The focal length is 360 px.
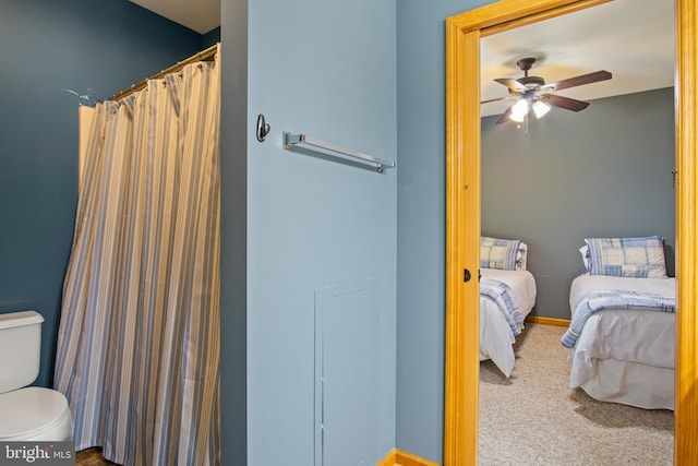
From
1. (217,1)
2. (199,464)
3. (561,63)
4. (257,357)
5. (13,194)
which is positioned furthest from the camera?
(561,63)

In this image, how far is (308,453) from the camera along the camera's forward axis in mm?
1264

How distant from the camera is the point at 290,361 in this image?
119cm

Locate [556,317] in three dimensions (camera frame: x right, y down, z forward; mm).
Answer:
(2473, 999, 4227)

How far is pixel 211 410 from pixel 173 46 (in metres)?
2.36

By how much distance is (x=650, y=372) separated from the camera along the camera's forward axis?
2.24 metres

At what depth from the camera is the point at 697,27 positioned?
47.6 inches

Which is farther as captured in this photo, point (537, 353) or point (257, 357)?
point (537, 353)

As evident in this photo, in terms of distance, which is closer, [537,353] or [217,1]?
[217,1]

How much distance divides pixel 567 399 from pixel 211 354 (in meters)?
2.38

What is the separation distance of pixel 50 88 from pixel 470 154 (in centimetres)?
224

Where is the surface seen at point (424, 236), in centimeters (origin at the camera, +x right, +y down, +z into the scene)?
(36, 2, 171)

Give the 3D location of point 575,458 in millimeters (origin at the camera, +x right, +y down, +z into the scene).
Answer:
(1146, 1143, 1798)

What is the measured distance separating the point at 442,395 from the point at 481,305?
47.7 inches

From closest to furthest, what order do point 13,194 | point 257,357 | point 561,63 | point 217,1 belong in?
point 257,357 → point 13,194 → point 217,1 → point 561,63

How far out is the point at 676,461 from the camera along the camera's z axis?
1.24m

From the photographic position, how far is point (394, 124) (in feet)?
5.78

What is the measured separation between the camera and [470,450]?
160cm

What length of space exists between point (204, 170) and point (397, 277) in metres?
1.01

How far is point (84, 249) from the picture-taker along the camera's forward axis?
190 centimetres

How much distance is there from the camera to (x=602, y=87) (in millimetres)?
3703

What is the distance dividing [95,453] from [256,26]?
2198 millimetres

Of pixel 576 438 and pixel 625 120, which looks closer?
pixel 576 438
